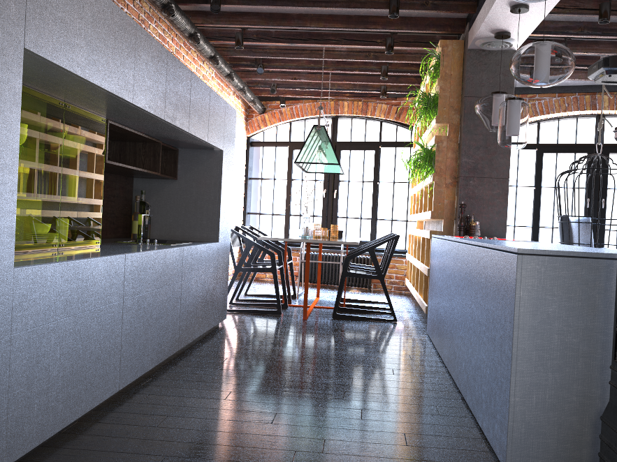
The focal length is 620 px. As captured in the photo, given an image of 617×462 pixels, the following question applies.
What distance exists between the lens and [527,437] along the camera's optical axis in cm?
226

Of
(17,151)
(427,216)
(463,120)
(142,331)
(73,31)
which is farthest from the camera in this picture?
(427,216)

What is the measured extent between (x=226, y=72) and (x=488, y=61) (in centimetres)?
287

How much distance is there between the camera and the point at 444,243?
4.34 metres

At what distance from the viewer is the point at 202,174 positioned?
486 centimetres

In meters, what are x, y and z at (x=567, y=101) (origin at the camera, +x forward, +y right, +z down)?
(7.52, 3.18, -1.59)

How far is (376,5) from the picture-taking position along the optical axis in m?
4.88

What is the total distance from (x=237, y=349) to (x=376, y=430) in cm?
171

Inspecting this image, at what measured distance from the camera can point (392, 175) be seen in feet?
149

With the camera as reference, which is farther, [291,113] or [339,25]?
[291,113]

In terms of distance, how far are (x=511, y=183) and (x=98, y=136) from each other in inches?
1709

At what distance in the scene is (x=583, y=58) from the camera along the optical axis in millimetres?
6226

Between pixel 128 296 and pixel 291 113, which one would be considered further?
pixel 291 113

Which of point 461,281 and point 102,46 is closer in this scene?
point 102,46

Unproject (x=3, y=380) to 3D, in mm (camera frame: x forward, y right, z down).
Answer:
(2019, -979, 482)

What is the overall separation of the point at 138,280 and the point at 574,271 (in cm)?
205

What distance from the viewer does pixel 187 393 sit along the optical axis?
3.15m

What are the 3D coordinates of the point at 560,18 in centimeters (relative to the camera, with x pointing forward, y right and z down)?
(520, 214, -180)

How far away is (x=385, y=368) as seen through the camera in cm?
388

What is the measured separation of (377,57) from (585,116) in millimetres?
3050

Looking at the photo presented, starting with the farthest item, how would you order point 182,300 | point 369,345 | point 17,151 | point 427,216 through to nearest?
point 427,216, point 369,345, point 182,300, point 17,151

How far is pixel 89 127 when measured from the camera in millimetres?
3274

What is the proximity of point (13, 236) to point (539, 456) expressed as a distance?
78.4 inches
